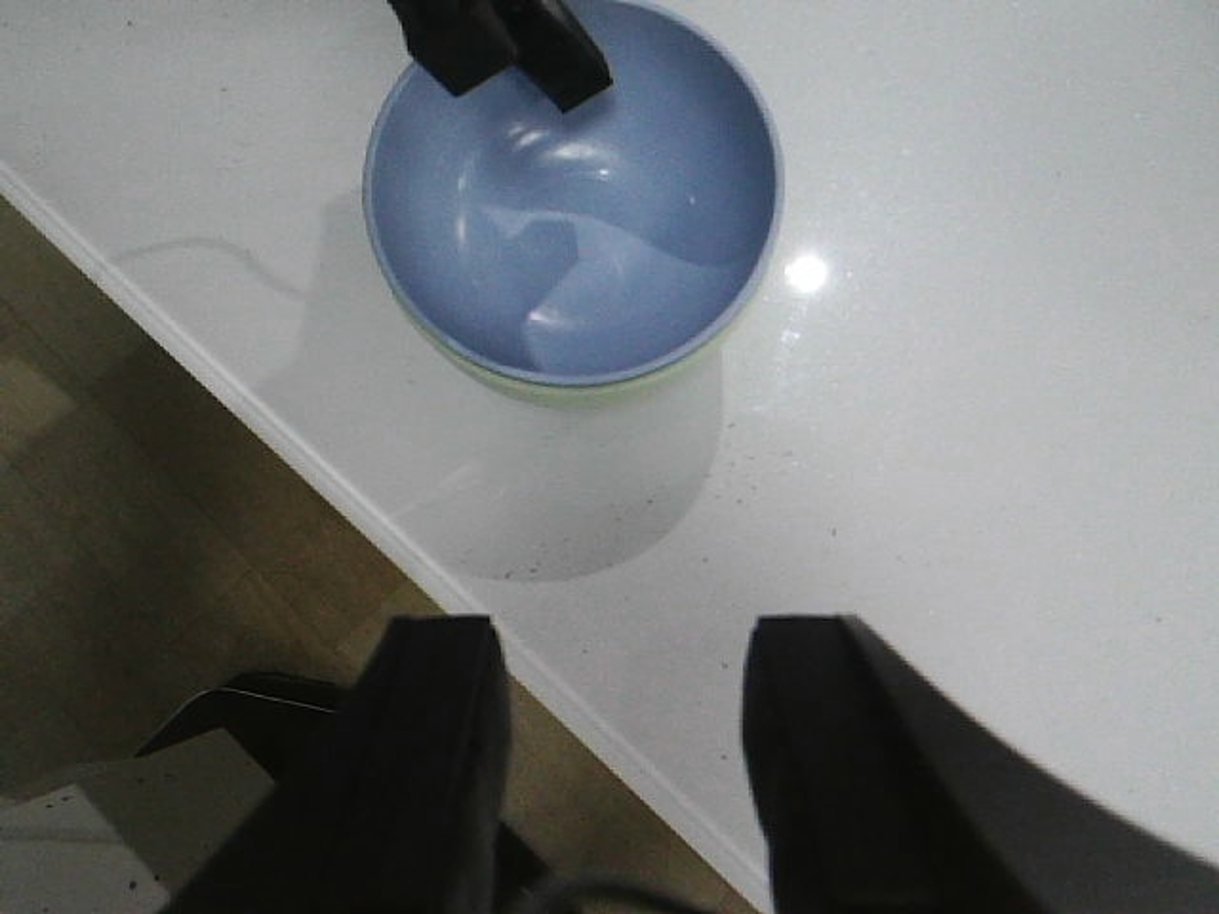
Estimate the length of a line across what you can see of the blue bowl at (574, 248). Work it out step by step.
Actual size: about 13.3 cm
Opposite edges: (388, 276), (768, 123)
Size in the image = sqrt((768 - 388)^2 + (276 - 123)^2) = 410 px
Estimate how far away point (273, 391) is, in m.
0.363
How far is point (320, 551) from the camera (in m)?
1.239
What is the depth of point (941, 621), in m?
0.325
